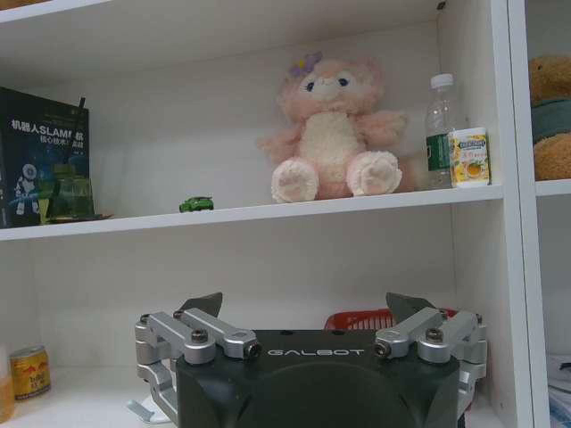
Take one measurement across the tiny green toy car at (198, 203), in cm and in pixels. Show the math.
Actual span ≈ 5.7 cm
Endpoints: (180, 205), (213, 202)
Span in the image = √((213 - 180)² + (205 - 202)²) = 33 px
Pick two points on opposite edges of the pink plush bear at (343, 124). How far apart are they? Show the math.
Actual span ≈ 20.5 cm
Endpoints: (283, 130), (406, 119)
Span in the image = √((406 - 283)² + (130 - 119)²) = 123 px
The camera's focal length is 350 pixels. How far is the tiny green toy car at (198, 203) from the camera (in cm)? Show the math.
Distance = focal length × actual span / span in the image = 350 × 5.7 / 33 = 60.5 cm
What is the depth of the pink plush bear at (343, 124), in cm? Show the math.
Distance = focal length × actual span / span in the image = 350 × 20.5 / 123 = 58.3 cm
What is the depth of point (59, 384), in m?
0.75
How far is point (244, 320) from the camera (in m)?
0.76
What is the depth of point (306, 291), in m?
0.73
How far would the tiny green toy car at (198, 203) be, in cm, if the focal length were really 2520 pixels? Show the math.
Distance = focal length × actual span / span in the image = 2520 × 5.7 / 33 = 435.3 cm
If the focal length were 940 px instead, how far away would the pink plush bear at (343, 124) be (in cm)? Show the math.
Distance = focal length × actual span / span in the image = 940 × 20.5 / 123 = 156.7 cm
